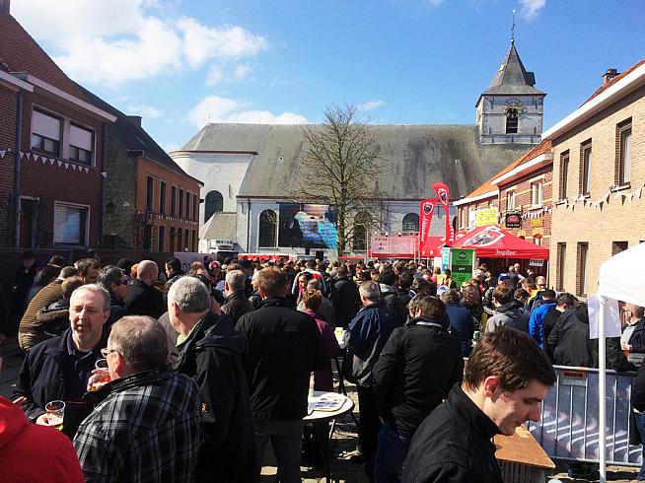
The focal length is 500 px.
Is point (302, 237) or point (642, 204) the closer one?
point (642, 204)

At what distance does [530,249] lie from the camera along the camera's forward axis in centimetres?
1527

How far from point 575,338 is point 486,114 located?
154 feet

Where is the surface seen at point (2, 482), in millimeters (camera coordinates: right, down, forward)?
(-866, 652, 1350)

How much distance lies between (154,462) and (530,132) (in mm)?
52167

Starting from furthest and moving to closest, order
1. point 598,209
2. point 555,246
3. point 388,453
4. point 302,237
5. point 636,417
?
point 302,237
point 555,246
point 598,209
point 636,417
point 388,453

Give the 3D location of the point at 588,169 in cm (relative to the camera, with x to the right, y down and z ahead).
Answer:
(753, -205, 1413)

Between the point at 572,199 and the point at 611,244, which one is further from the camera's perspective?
the point at 572,199

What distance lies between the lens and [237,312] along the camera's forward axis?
5.46 meters

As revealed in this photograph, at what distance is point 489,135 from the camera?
49469mm

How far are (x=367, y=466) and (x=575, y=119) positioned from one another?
41.5 ft

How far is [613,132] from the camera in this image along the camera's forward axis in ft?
39.6

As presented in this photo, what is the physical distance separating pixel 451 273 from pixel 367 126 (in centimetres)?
3978

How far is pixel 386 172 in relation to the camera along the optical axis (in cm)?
4872

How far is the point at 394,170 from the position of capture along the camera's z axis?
49.0m

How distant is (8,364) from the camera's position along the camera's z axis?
8.44 meters

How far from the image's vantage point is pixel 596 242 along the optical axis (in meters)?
12.8

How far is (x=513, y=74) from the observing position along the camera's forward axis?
48188 mm

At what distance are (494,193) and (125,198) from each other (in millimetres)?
19232

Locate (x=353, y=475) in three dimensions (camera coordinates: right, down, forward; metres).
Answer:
(0.31, 2.33, 4.96)

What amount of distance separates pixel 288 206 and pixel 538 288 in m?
36.2

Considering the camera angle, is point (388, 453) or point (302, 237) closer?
point (388, 453)

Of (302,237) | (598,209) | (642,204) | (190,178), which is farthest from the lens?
(302,237)
